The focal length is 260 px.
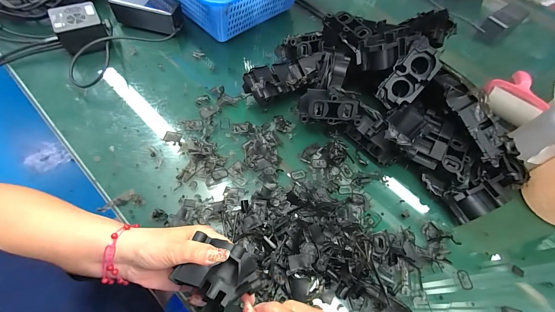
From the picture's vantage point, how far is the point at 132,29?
56.5 cm

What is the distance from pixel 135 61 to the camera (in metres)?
0.53

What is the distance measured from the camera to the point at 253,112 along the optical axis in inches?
19.16

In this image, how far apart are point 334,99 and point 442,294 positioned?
31.4cm

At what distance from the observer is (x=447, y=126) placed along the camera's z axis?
17.30 inches

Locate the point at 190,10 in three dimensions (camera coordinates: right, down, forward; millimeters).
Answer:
(-183, -307, 553)

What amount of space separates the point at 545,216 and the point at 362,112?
0.34 meters

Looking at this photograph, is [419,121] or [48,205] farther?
[419,121]

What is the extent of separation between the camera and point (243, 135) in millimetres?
451

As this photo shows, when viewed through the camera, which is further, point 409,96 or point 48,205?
point 409,96

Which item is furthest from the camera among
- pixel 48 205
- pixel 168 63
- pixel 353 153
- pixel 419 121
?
pixel 168 63

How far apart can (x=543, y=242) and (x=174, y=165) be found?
0.67 meters

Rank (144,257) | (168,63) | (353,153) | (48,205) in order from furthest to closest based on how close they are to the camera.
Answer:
(168,63) → (353,153) → (48,205) → (144,257)

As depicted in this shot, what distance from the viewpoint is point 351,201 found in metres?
0.41

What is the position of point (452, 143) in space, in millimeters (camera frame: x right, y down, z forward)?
(292, -21, 437)

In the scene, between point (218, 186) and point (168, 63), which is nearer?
point (218, 186)

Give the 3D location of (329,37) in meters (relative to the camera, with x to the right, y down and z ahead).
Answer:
(0.100, -0.228, 0.504)

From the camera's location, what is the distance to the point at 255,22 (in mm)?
586

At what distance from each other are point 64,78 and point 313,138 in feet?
1.53

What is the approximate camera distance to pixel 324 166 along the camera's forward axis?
43.4cm

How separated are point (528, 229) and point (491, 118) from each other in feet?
0.94

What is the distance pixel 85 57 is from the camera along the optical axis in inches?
19.80

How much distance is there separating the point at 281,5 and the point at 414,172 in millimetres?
470
